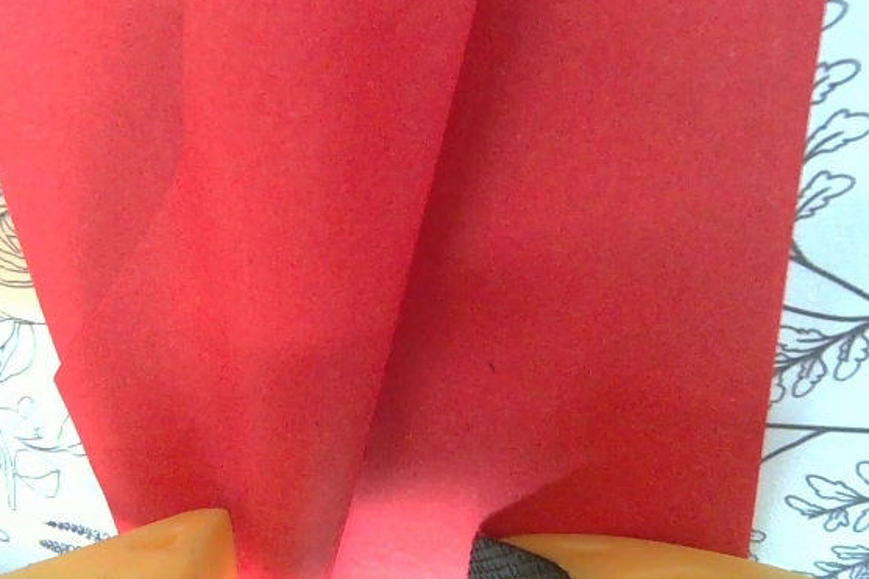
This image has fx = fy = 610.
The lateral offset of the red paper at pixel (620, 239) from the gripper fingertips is 2.3cm right.
